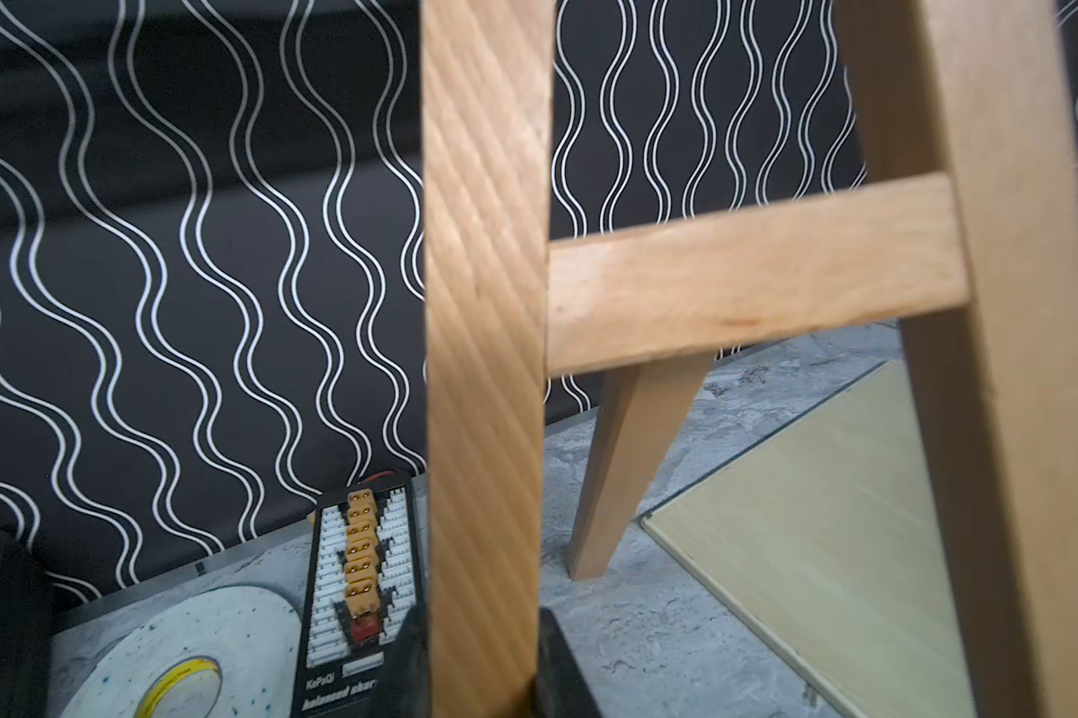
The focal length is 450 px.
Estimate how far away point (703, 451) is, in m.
0.343
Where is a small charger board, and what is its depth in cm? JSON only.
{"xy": [355, 615], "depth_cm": 24.3}
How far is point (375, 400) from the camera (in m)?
0.335
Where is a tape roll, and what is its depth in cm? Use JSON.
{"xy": [167, 698], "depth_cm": 22.8}
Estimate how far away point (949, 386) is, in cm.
8.1
